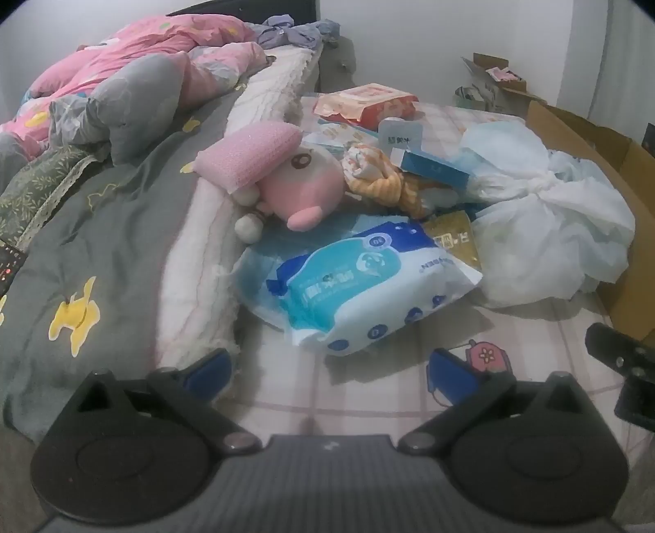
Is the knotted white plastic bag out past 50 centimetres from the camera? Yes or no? No.
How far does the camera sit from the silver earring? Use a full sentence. This image doesn't seem to have a silver earring in it.
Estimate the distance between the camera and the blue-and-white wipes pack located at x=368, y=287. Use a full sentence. Judging by eye, the blue-and-white wipes pack located at x=368, y=287 is 19 centimetres from the camera.
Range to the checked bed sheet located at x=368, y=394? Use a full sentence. The camera sees the checked bed sheet located at x=368, y=394 at a depth of 21 centimetres.
